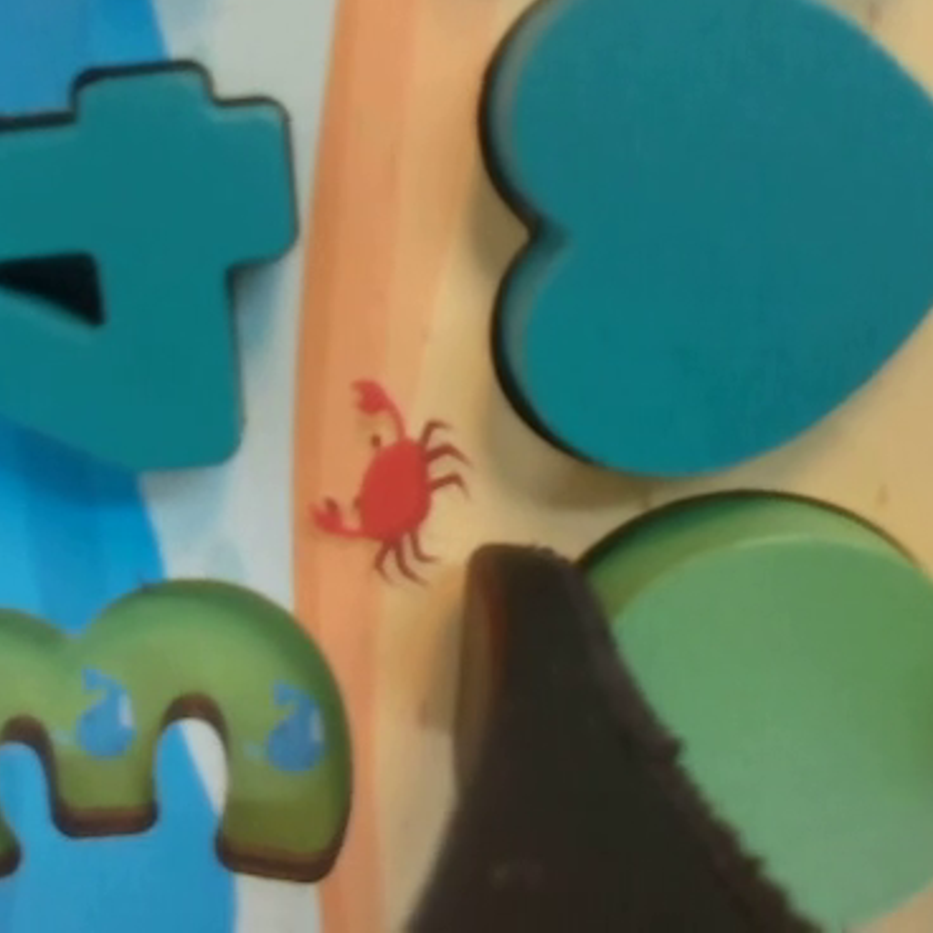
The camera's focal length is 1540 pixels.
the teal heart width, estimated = 0.035 meters
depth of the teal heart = 0.111 meters
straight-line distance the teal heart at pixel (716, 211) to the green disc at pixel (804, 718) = 0.040 meters
